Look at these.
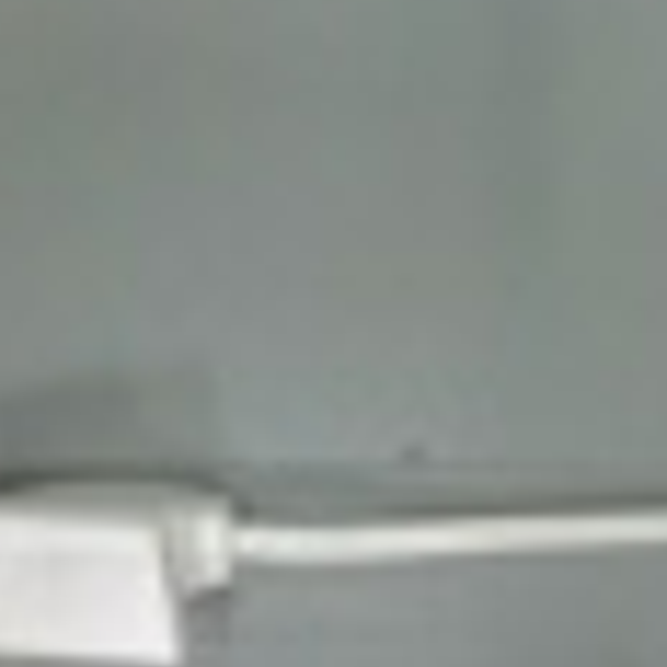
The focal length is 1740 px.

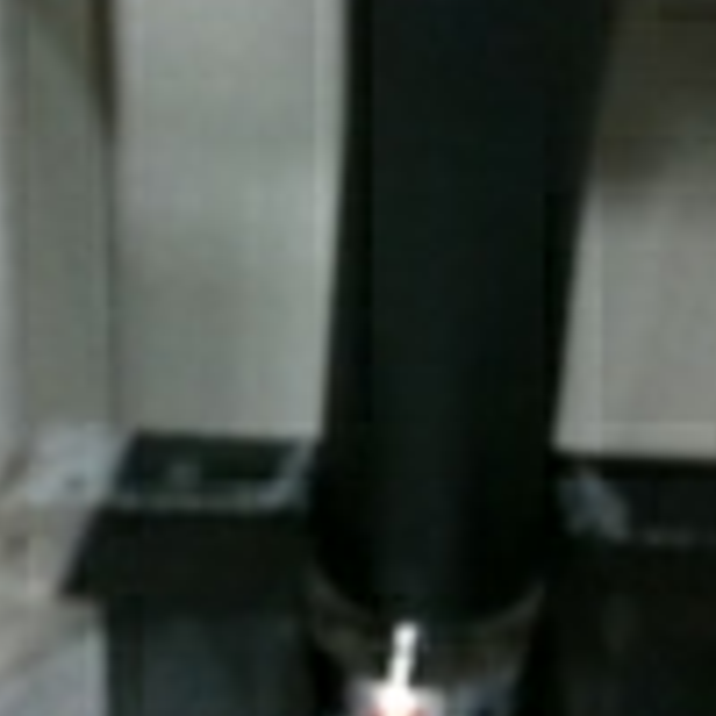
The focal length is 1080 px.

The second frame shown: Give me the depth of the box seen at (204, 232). approx. 8.3 centimetres
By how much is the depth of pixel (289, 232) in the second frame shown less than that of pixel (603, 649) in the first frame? 27.6 centimetres
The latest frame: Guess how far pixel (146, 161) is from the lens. approx. 8.1 centimetres
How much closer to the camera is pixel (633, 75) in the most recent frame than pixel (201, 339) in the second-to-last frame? 26.5 centimetres
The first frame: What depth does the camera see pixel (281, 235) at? approx. 33.1 centimetres
